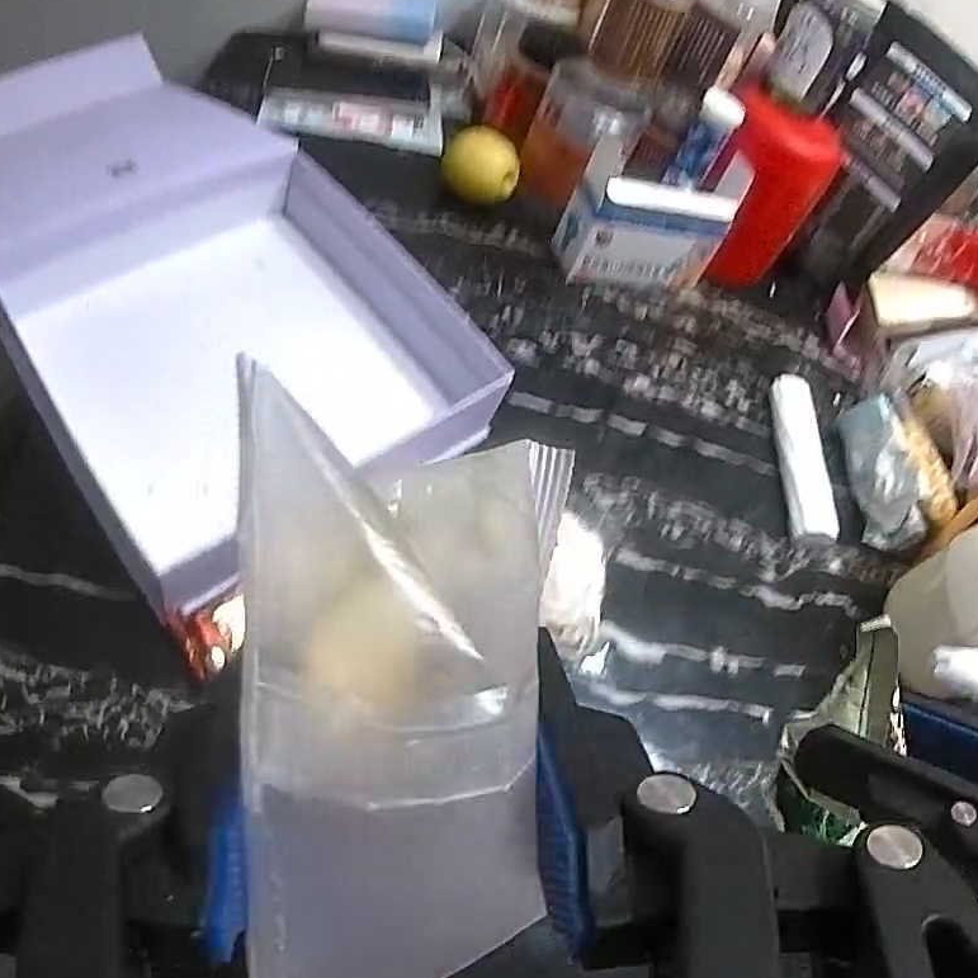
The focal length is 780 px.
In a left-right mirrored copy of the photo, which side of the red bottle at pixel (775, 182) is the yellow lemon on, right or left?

right

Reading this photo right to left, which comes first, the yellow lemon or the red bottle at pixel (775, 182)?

the red bottle

